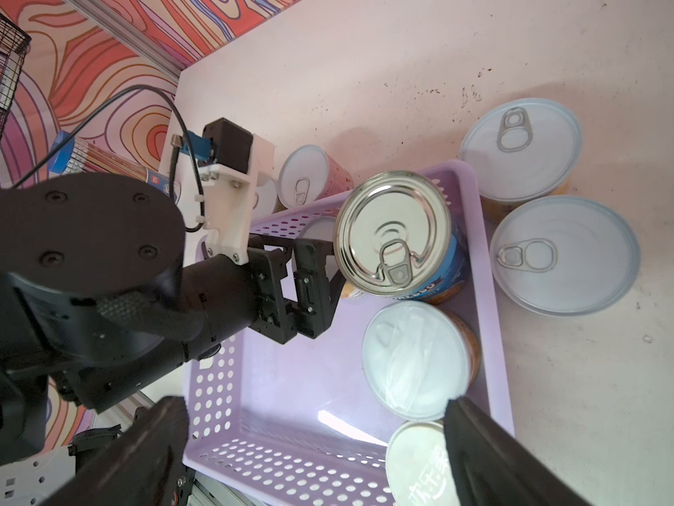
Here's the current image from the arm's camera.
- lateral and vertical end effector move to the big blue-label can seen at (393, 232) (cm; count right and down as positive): [+5.1, -0.8]
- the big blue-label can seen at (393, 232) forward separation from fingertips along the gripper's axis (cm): 12.8
